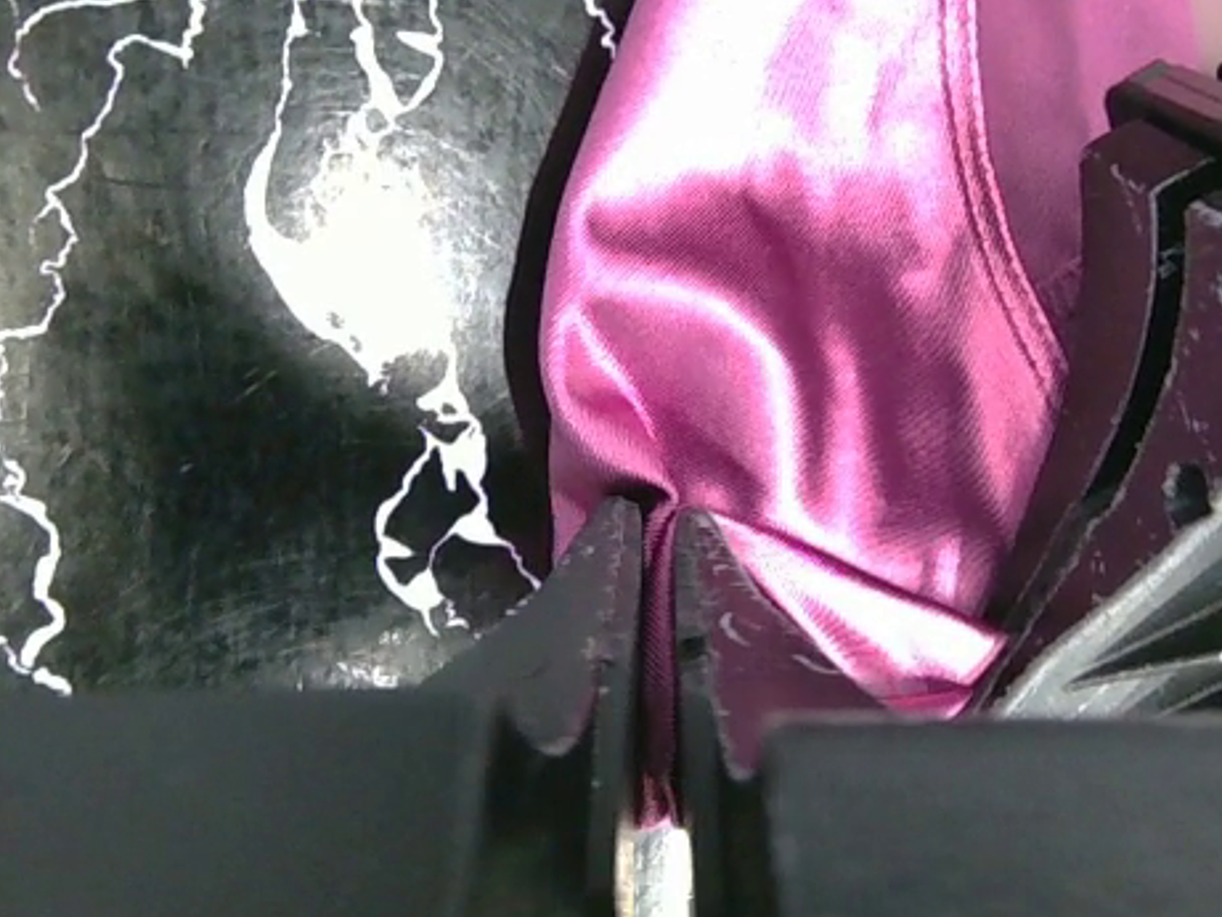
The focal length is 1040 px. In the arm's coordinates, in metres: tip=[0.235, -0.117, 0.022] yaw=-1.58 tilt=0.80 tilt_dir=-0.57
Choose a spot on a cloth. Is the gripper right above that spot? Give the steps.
Cloth: at (815, 266)
Where the gripper would land: (666, 530)
Offset right in the image ≈ 0.032 m
Offset up in the image ≈ 0.036 m
Image right, in the arm's axes = (cos(yaw), sin(yaw)) = (cos(-1.58), sin(-1.58)) = (-0.009, -1.000)
Image up, in the arm's axes = (-sin(yaw), cos(yaw)) = (1.000, -0.009)
Move = offset right * image right + offset up * image up = 0.032 * (-0.009, -1.000) + 0.036 * (1.000, -0.009) = (0.036, -0.032) m
Target = tip + move = (0.235, -0.117) + (0.036, -0.032) = (0.271, -0.149) m
Distance to move = sqrt(0.036^2 + (-0.032)^2) = 0.048 m
Lined up (within 0.02 m)? 0.048 >= 0.02, so no
